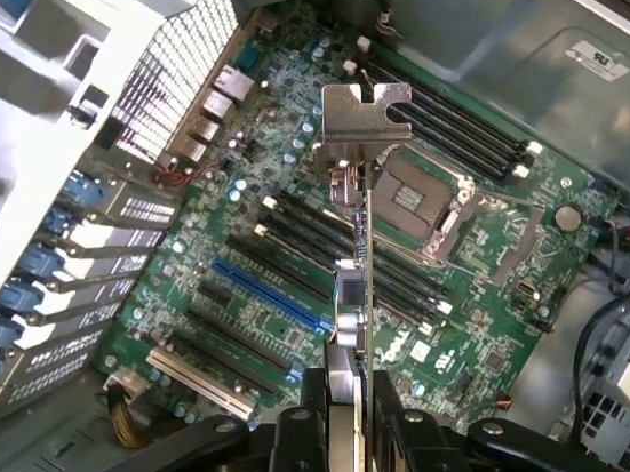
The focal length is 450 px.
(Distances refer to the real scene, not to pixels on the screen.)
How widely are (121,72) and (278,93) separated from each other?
166 mm

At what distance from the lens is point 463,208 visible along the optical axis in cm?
33.5

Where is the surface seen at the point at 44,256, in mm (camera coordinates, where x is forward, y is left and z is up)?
(217, 132, -10)

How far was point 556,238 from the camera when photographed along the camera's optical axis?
13.40 inches

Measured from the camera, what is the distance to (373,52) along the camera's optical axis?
1.099 ft

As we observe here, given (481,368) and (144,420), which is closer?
(144,420)

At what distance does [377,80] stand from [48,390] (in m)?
0.31

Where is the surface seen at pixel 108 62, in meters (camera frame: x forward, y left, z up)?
(0.189, 0.087, 0.073)

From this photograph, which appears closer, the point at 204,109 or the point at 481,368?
the point at 204,109

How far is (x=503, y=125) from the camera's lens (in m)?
0.34

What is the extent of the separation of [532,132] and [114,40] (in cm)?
28.7

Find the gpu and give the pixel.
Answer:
[361,252]

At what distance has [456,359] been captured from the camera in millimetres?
338

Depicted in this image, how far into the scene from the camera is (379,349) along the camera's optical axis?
33.8 cm

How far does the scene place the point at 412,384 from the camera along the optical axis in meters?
0.34

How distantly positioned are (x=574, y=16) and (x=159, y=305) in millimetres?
313

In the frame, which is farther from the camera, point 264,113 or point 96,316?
point 264,113

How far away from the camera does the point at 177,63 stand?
253mm
